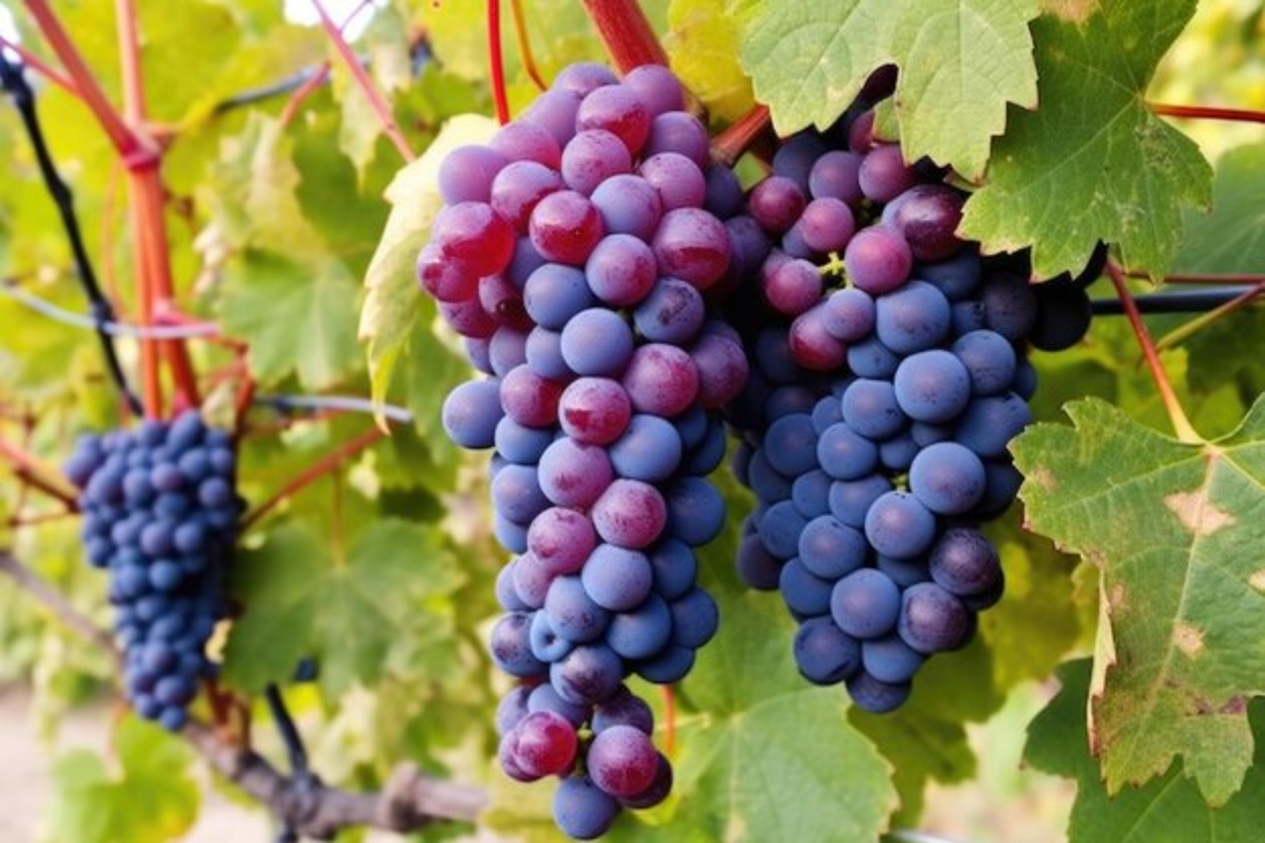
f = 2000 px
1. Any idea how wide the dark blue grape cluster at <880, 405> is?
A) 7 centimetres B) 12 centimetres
A
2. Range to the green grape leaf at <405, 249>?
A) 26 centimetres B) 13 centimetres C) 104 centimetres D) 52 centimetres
D
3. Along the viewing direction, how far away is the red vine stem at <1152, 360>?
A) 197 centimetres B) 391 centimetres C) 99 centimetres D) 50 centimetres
D
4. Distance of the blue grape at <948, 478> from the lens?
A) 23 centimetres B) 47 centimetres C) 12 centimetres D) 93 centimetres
B
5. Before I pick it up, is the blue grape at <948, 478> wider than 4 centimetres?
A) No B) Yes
A
